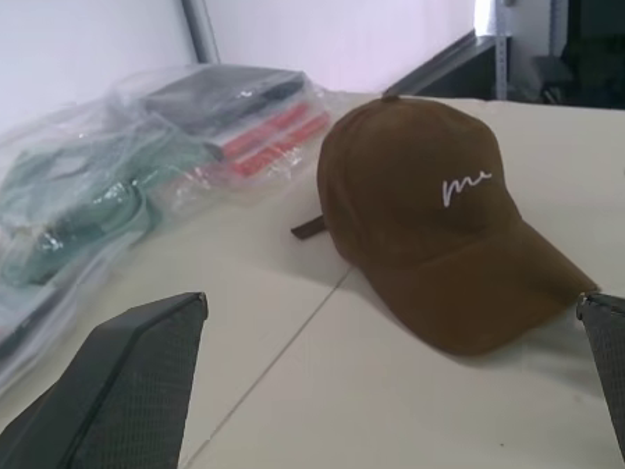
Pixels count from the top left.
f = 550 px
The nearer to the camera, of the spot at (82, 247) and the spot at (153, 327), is the spot at (153, 327).
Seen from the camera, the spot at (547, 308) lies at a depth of 35.7 cm.
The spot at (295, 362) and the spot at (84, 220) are 25.9 cm apart.
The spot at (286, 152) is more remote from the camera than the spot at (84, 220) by 11.4 cm.
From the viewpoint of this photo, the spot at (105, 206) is 51.8 cm away.
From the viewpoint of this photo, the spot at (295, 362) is 37.1 cm away.
